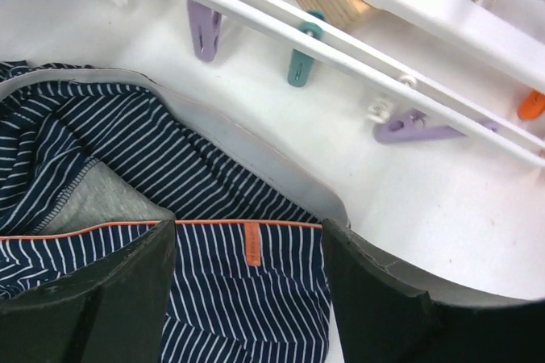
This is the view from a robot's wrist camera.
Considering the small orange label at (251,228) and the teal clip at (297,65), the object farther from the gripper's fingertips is the teal clip.
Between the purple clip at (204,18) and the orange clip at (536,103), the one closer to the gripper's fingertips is the purple clip.
